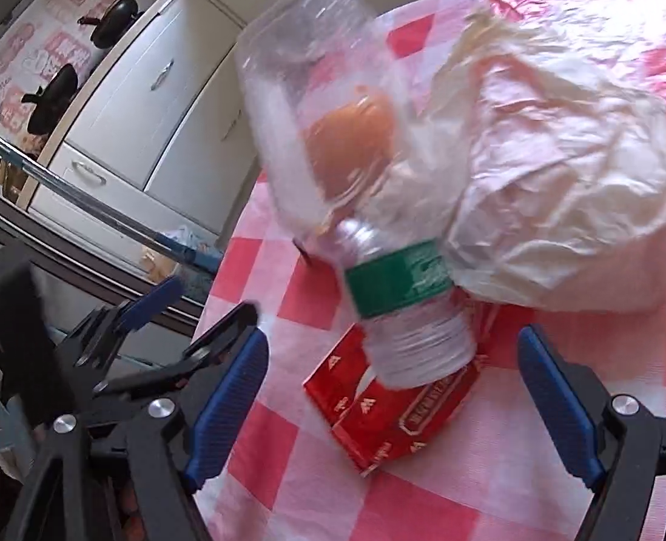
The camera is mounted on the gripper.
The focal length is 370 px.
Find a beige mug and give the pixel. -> There isn't a beige mug in this view.
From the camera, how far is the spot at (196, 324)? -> about 0.648 m
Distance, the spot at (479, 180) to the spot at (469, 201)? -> about 0.007 m
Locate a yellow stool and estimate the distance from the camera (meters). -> I can't answer that: there isn't a yellow stool in the photo.
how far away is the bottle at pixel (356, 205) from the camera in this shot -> about 0.125 m
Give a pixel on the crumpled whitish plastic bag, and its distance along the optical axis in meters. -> (569, 199), 0.086 m
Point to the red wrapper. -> (400, 417)
